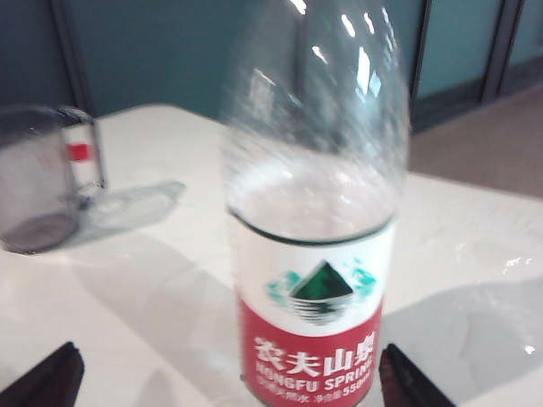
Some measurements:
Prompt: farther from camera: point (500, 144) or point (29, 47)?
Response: point (500, 144)

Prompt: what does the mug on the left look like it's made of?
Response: it looks like clear or slightly tinted glass or plastic, since you can see through it.

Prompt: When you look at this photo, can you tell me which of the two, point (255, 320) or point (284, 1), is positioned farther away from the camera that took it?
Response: point (255, 320)

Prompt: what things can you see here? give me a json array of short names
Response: ["water bottle", "mug with a handle", "white table", "gripper fingers"]

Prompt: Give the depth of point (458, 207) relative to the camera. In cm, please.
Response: 40.2

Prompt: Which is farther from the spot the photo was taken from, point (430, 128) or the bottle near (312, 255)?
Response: point (430, 128)

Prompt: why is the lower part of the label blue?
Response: it's not blue, the lower part of the label is red with white writing on it.

